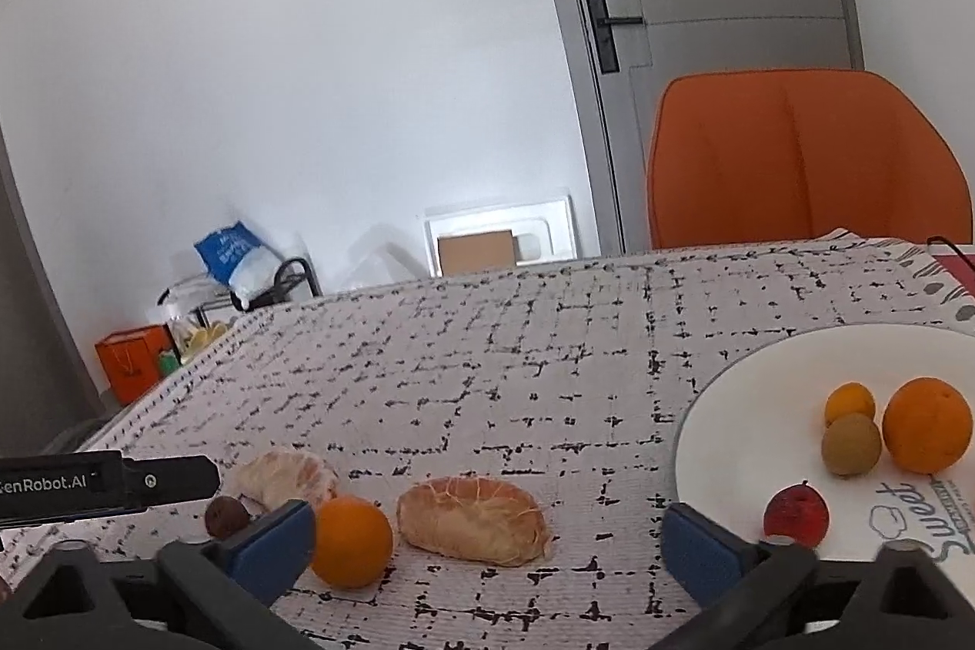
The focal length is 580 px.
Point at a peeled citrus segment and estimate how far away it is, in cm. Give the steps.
Location: (479, 519)
Edges: (467, 559), (481, 478)
Size in the image = sqrt((481 - 467)^2 + (559 - 478)^2) = 82 px
Actual size ≈ 3.4 cm
Depth = focal length * actual size / size in the image = 580 * 3.4 / 82 = 24.0 cm
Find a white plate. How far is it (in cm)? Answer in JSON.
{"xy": [749, 436], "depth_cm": 21.9}
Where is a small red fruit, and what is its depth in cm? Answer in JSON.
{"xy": [796, 512], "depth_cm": 17.4}
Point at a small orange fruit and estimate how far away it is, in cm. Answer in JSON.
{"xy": [352, 529], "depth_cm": 21.5}
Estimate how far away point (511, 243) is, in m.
1.714
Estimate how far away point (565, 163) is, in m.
1.610
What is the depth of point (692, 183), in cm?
63.3
